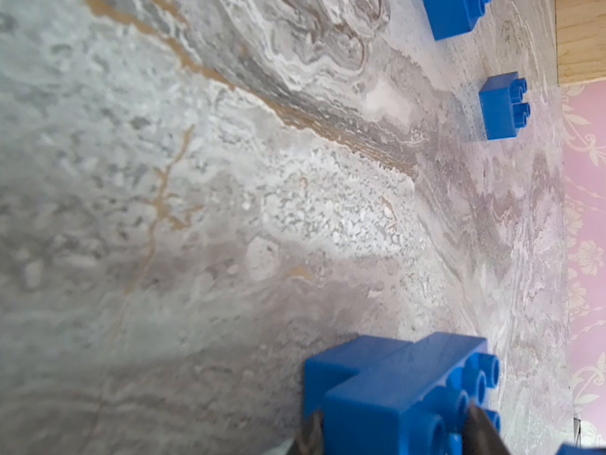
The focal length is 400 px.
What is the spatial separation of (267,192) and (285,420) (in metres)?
0.06

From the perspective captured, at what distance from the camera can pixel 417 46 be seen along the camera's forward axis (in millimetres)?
168

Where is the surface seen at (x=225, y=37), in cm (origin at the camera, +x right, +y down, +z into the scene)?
(-1.7, -4.2, 9.7)

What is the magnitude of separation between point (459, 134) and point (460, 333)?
10.2cm

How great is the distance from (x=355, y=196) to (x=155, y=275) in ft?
0.23

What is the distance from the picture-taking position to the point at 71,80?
0.251 feet

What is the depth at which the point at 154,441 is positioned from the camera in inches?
3.45

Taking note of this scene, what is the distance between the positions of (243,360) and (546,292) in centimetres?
39.5

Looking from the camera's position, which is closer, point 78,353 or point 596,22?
point 78,353

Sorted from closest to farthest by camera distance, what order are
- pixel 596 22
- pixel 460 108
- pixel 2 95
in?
pixel 2 95 < pixel 460 108 < pixel 596 22

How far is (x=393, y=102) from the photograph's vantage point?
15.3 cm

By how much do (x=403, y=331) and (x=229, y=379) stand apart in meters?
0.08

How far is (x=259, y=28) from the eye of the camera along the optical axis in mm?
104

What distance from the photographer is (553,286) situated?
0.42m

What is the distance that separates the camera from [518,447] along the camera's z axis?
289 mm

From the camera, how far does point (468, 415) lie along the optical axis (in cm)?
8.6

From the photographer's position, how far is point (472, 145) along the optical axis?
8.73 inches

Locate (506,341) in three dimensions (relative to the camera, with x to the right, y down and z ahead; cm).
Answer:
(14.8, 7.9, 27.0)

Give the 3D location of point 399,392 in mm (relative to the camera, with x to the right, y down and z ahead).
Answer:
(22, 34, 88)

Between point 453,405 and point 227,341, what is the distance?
54 mm

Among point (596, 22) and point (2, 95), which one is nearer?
point (2, 95)

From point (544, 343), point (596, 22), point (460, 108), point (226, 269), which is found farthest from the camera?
point (596, 22)

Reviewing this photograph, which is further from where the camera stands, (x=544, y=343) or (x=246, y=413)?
(x=544, y=343)
